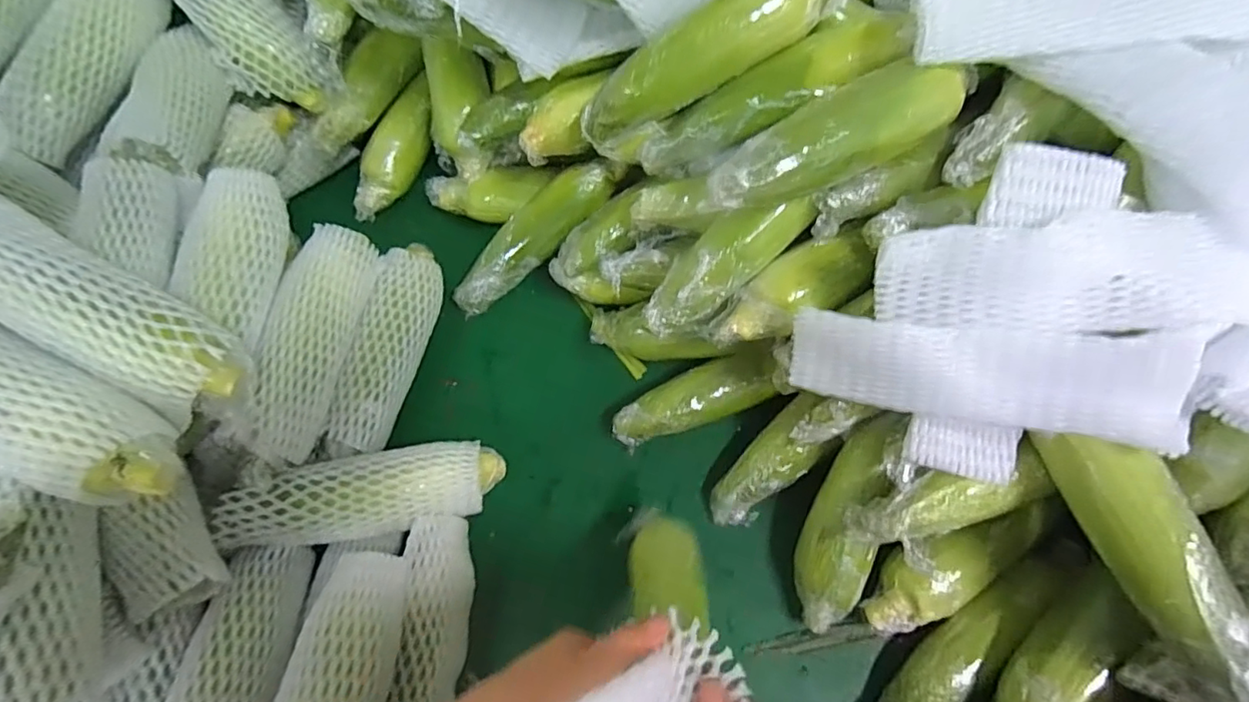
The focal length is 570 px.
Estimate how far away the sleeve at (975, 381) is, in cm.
36.2
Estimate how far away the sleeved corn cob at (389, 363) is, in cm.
55.0
